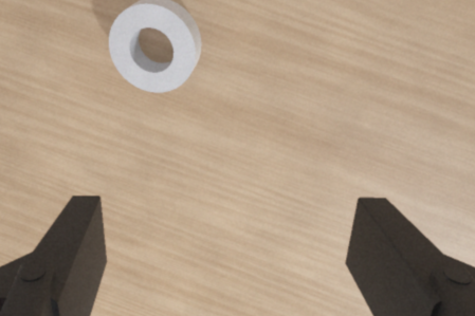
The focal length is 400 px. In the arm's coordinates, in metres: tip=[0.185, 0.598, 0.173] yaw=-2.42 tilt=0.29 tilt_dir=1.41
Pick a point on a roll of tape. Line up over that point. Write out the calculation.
Roll of tape: at (136, 59)
Where the gripper would land: (272, 30)
Error right in the picture ≈ -0.093 m
Error up in the picture ≈ -0.024 m
Picture right, in the arm's axes = (cos(yaw), sin(yaw)) = (cos(-2.42), sin(-2.42)) = (-0.751, -0.661)
Picture up, in the arm's axes = (-sin(yaw), cos(yaw)) = (0.661, -0.751)
Move = error right · picture right + error up · picture up = -0.093 · (-0.751, -0.661) + (-0.024) · (0.661, -0.751) = (0.054, 0.079) m
Goal = tip + move = (0.185, 0.598) + (0.054, 0.079) = (0.239, 0.677) m
Length of the move = √(0.054² + 0.079²) = 0.096 m
Lined up already (within 0.02 m)? 0.096 ≥ 0.02, so no
